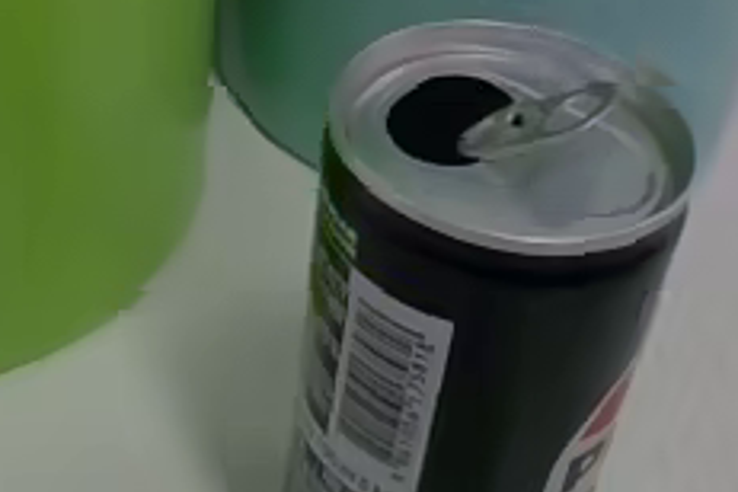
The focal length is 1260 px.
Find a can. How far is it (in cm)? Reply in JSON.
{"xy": [490, 349], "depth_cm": 16.6}
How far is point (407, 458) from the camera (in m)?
0.180
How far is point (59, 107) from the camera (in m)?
0.234
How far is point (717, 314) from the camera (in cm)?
30.2
